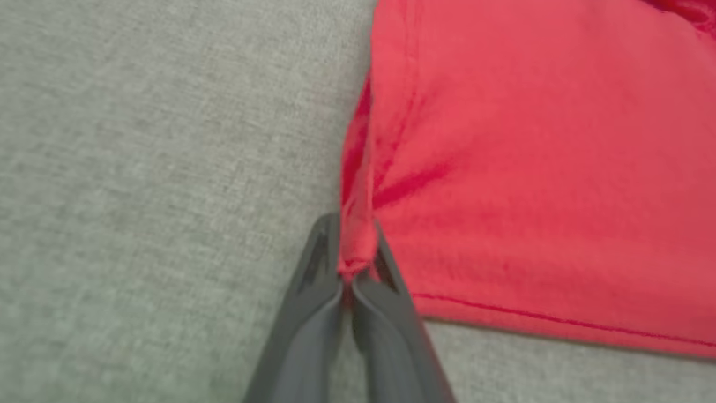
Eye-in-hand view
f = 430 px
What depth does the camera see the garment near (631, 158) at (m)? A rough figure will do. The garment near (631, 158) sits about 0.16 meters away.
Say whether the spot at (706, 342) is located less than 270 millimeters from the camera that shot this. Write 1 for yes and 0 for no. 1
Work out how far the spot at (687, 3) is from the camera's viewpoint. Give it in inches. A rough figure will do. It's 10 inches away.
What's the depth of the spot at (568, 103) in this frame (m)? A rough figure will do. The camera is 0.17 meters from the spot at (568, 103).
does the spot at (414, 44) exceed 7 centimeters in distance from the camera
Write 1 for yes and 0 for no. 1
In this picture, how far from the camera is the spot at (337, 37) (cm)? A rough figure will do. I'd say 16 centimeters.
